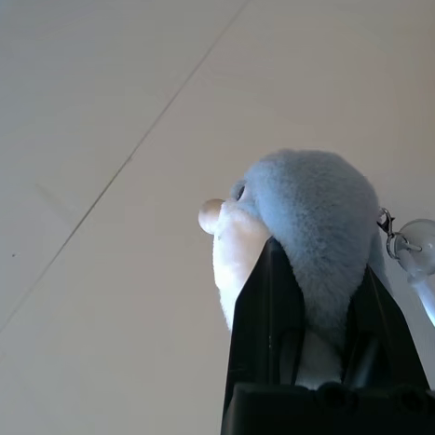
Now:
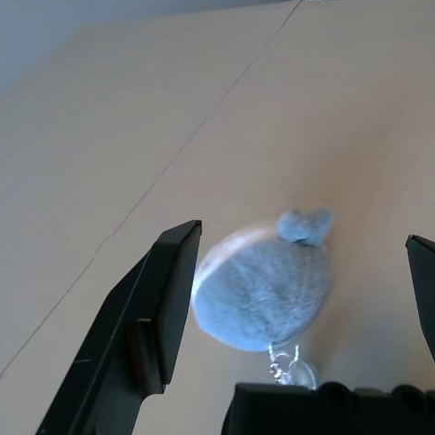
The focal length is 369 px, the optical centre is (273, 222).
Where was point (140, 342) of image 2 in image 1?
on the gripper
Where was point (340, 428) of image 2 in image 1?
on the gripper
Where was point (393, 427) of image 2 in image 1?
on the gripper
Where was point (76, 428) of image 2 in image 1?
on the gripper
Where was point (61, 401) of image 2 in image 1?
on the gripper
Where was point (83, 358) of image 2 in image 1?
on the gripper
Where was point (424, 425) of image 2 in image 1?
on the gripper
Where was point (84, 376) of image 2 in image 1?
on the gripper
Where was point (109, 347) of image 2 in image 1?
on the gripper
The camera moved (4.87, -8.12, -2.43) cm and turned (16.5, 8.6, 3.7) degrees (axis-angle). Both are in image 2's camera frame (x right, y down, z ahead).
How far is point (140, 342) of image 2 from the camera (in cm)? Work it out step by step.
Same point in image 1: it moves with the camera, so can't triangulate
Depth by eye ≈ 7.8 cm
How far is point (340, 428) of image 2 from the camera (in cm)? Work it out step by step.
Same point in image 1: it moves with the camera, so can't triangulate
Depth by eye ≈ 5.5 cm
